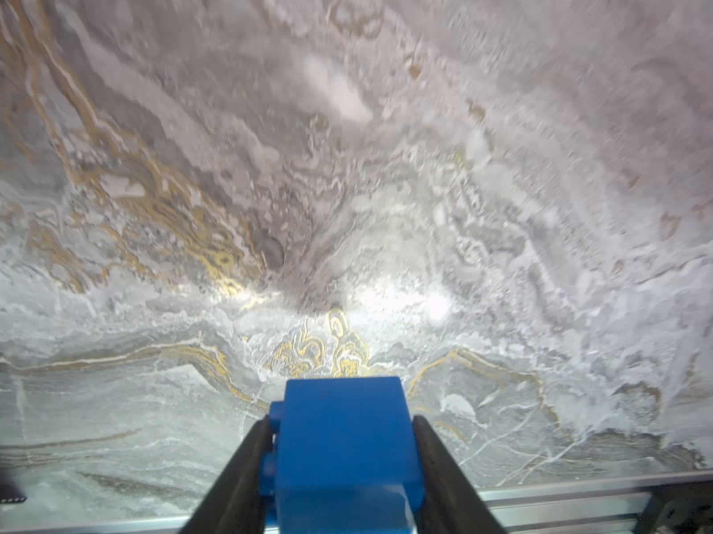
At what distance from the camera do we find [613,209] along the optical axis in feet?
0.555

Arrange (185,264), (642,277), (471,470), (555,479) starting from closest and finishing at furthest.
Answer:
(185,264), (642,277), (471,470), (555,479)

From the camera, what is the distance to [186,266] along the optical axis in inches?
5.28

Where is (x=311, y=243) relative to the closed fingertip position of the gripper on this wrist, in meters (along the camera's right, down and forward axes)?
(-0.017, -0.060, 0.047)

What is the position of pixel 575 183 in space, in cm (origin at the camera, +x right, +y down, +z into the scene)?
(11.3, -4.0, 16.0)

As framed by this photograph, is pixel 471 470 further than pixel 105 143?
Yes

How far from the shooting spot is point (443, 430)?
0.653 feet

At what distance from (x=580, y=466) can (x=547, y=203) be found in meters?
0.202

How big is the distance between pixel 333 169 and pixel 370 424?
9.6 centimetres

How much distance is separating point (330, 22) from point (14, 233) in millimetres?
151

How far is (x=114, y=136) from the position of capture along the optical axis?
0.370 feet

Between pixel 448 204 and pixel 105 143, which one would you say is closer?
pixel 105 143

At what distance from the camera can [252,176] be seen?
0.128m

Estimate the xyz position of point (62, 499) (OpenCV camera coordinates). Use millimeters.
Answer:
(-164, 121, 161)

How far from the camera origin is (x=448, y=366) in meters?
0.183

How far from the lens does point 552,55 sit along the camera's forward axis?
136 millimetres

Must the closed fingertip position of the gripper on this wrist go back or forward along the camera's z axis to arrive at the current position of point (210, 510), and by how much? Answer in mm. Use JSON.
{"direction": "back", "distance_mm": 35}

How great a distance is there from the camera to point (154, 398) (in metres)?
0.152

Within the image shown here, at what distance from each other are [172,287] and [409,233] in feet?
0.378

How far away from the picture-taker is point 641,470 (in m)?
0.255

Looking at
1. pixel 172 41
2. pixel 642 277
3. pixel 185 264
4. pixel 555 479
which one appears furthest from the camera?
pixel 555 479

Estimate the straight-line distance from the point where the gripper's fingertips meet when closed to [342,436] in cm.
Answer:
1.1

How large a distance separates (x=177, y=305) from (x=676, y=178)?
26.8cm

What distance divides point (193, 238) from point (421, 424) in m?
0.115

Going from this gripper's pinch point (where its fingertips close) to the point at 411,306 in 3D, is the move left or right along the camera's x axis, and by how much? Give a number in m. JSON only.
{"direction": "right", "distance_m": 0.035}

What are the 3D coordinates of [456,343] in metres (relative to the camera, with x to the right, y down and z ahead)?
(0.058, 0.041, 0.178)

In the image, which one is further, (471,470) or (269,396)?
(471,470)
